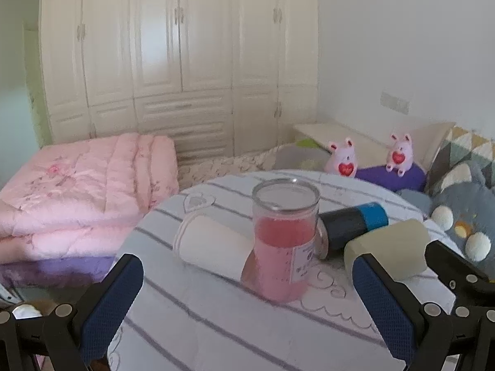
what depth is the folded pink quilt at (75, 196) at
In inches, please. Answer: 30.5
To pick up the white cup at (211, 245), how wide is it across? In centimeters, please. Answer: 6.2
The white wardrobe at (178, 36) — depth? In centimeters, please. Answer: 165.0
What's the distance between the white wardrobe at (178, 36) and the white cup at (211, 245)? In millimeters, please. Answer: 1870
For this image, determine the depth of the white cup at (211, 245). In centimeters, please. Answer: 29.3
